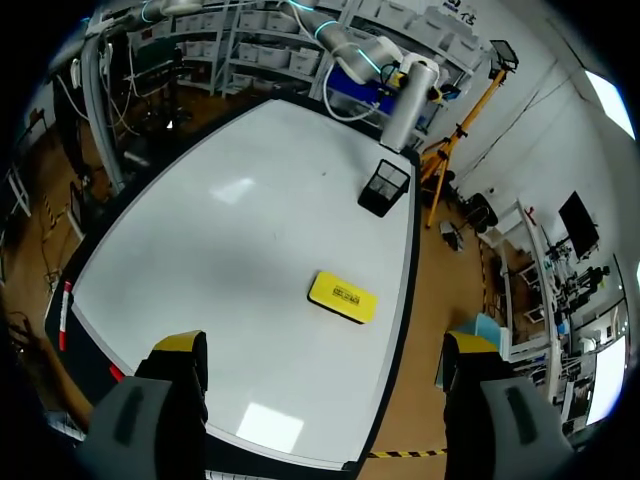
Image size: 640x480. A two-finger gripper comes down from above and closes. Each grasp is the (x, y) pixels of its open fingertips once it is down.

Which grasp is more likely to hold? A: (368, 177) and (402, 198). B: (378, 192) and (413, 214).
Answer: A

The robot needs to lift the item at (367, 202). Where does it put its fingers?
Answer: [[368, 177], [402, 198]]

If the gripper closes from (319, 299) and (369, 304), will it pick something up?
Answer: No

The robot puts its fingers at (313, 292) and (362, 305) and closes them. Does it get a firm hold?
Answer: No

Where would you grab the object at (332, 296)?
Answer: [[333, 325], [343, 275]]

